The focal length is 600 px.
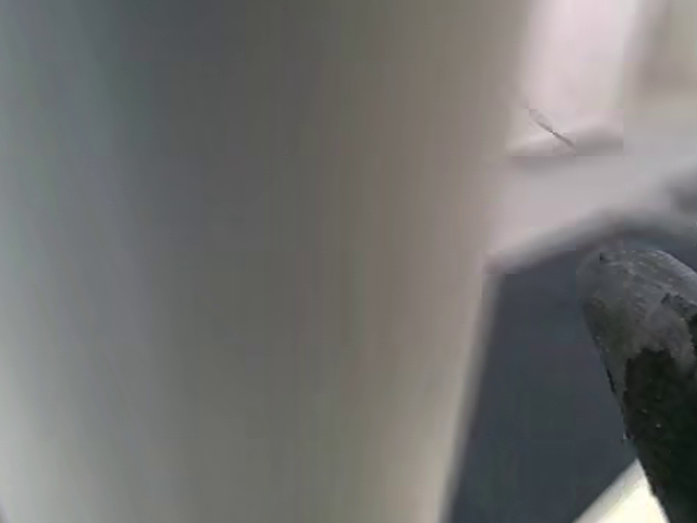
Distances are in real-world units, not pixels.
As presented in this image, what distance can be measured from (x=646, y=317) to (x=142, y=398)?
2.32 inches

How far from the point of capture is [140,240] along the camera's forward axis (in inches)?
1.63

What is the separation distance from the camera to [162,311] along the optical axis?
0.044 metres

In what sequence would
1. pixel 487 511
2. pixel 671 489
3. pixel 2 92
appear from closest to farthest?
pixel 2 92, pixel 671 489, pixel 487 511

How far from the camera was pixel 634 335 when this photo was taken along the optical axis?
75 mm

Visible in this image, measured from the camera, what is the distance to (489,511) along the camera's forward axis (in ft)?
0.859

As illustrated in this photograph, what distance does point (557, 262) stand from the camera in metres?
0.398

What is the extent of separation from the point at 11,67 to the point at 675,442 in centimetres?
7.4

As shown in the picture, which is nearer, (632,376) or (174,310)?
(174,310)

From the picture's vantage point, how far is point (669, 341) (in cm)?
6.9

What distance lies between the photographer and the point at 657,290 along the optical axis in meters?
0.075

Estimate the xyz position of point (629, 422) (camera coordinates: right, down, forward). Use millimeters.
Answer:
(37, 21, 80)

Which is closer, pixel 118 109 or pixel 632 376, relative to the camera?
pixel 118 109

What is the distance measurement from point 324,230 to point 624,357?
52 mm

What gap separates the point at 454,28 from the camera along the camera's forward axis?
0.130 ft

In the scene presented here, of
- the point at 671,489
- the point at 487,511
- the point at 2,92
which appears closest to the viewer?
the point at 2,92

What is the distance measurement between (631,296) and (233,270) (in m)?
0.058

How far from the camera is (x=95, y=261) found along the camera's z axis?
42mm

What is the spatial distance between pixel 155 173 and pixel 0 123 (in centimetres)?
1.0

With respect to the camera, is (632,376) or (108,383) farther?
(632,376)

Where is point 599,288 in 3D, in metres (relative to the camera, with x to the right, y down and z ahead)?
(0.037, 0.004, 0.088)

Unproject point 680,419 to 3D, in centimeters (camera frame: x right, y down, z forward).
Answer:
(3.7, 1.7, 6.7)
